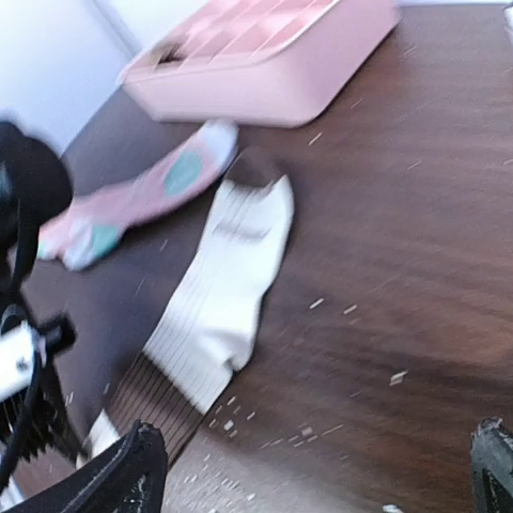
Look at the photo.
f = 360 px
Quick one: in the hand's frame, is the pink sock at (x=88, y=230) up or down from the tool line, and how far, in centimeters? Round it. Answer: Move 3 cm down.
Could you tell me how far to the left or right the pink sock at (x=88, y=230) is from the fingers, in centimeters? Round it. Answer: I'd say 24 cm left.
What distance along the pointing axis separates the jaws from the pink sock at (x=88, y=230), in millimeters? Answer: Roughly 260 mm.
